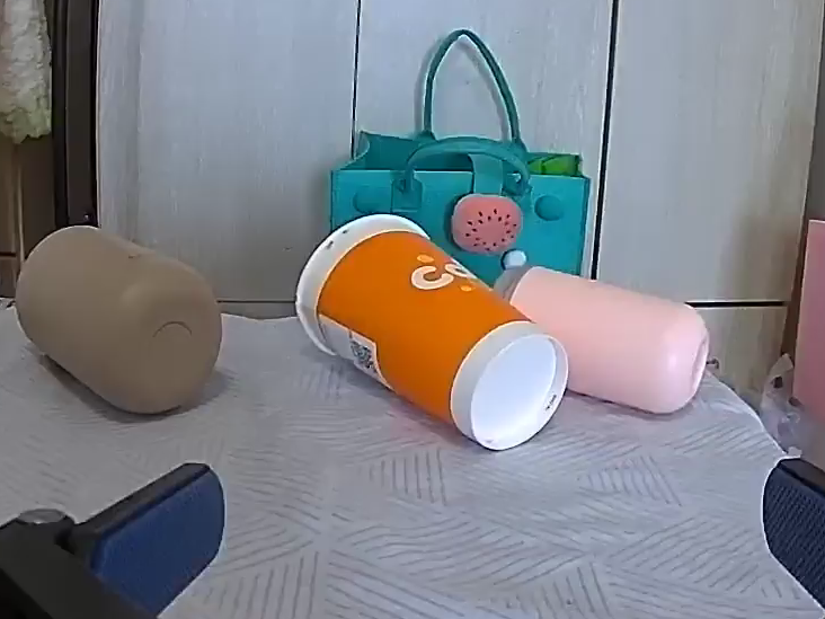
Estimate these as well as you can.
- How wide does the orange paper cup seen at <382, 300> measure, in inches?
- 2.7 inches.
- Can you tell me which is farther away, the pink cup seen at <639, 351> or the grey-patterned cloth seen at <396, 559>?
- The pink cup.
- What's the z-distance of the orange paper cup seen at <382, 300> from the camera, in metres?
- 0.414 metres.
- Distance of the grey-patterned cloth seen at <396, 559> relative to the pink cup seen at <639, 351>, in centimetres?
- 18.8 centimetres.
